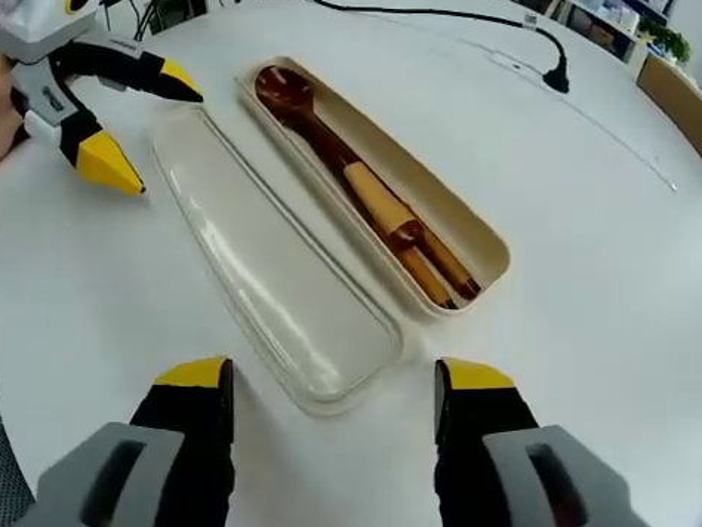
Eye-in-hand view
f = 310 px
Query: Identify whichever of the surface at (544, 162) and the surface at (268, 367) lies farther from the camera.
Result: The surface at (544, 162).
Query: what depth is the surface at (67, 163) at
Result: 18.7 cm.
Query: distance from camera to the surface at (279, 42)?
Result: 28.8 cm.
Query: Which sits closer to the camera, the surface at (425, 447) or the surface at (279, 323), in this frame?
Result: The surface at (425, 447).
